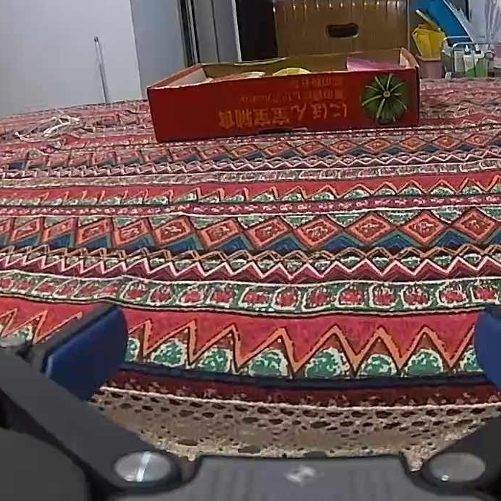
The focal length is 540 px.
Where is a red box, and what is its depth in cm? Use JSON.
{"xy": [363, 89], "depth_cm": 60.3}
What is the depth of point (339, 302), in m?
0.28
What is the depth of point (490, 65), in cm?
217.4
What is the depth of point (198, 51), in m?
4.22
